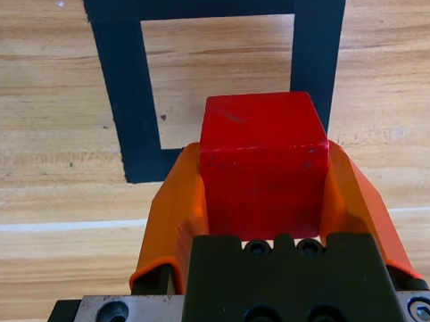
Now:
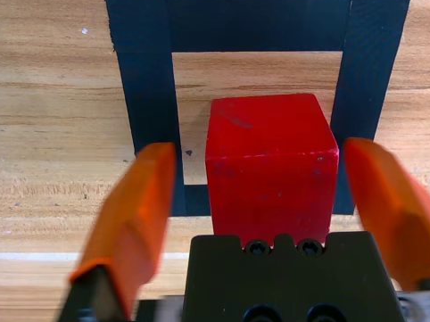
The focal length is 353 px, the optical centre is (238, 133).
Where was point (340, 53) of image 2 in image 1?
[292, 15]
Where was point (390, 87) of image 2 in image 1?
[341, 47]
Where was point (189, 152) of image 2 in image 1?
[163, 117]
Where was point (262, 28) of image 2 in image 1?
out of view
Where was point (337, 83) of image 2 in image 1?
[293, 45]
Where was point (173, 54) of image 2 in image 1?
[142, 23]
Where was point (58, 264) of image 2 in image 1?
[49, 234]
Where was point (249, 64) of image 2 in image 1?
[211, 29]
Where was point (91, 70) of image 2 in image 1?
[69, 40]
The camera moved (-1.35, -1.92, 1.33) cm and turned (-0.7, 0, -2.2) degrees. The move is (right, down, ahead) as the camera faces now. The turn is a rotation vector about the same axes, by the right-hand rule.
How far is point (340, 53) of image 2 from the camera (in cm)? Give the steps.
Match in image 1: (292, 15)
Lens distortion: small
Corrected for the turn = (292, 15) rotated by (0.7, 0, 2.2) degrees = (297, 12)
Shift in x = 297 - 340 = -43 px
Pixels from centre = 297 - 238 = 59 px
Depth = (focal length * move right - pixels from centre * move ahead) / shift = (353 * (-1.35) - 59 * 1.33) / (-43) = (-476.55 - 78.47) / (-43) = -555.02 / (-43) = 12.9 cm
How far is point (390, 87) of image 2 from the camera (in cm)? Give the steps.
Match in image 1: (341, 47)
Lens distortion: small
Corrected for the turn = (341, 47) rotated by (0.7, 0, 2.2) degrees = (345, 46)
Shift in x = 345 - 390 = -45 px
Pixels from centre = 345 - 238 = 107 px
Depth = (focal length * move right - pixels from centre * move ahead) / shift = (353 * (-1.35) - 107 * 1.33) / (-45) = (-476.55 - 142.31) / (-45) = -618.86 / (-45) = 13.8 cm
